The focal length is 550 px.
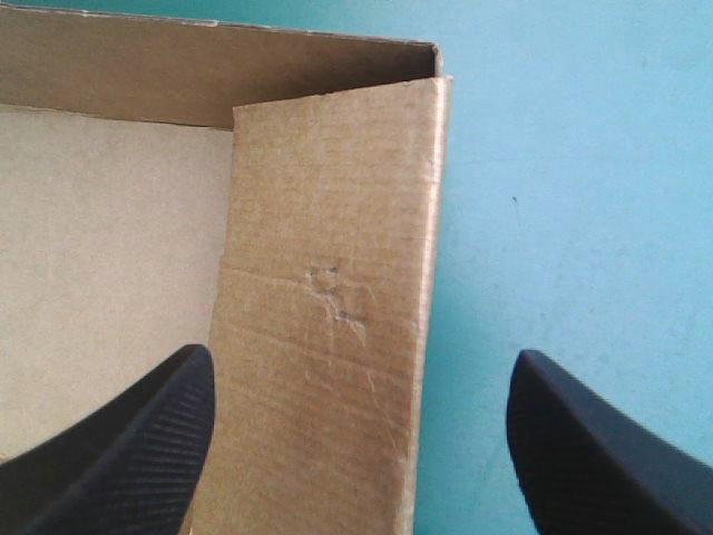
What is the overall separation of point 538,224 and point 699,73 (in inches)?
3.99

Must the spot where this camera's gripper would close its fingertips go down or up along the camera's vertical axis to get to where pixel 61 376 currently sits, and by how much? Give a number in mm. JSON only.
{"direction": "down", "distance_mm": 35}

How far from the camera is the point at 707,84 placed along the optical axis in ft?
0.845

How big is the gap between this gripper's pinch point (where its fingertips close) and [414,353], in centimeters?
3.7

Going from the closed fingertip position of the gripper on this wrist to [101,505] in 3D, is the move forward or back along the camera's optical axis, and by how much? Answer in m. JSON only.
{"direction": "back", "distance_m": 0.050}

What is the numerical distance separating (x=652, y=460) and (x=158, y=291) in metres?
0.241

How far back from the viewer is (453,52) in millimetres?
272

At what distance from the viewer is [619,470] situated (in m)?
0.076

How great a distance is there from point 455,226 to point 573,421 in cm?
18.0

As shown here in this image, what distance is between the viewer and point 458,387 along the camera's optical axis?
261 mm

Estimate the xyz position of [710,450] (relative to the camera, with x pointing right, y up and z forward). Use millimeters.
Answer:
(158, -93, 247)

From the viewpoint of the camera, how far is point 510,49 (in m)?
0.269

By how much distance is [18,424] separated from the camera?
27.7 cm

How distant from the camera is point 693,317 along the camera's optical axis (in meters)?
0.252

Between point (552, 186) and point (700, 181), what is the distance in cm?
6.5

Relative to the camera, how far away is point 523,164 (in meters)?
0.264

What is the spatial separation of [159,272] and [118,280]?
0.021 metres

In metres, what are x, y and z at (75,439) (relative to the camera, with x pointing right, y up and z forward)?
(-0.040, -0.029, 0.080)

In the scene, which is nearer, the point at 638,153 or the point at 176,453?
the point at 176,453

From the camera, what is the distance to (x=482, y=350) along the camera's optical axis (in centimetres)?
26.1

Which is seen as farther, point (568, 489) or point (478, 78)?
point (478, 78)

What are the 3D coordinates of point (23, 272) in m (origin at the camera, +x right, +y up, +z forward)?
(-0.168, -0.016, 0.282)

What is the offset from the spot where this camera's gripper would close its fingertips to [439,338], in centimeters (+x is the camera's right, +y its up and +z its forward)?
(3.9, -1.4, 14.1)

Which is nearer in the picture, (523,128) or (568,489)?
(568,489)
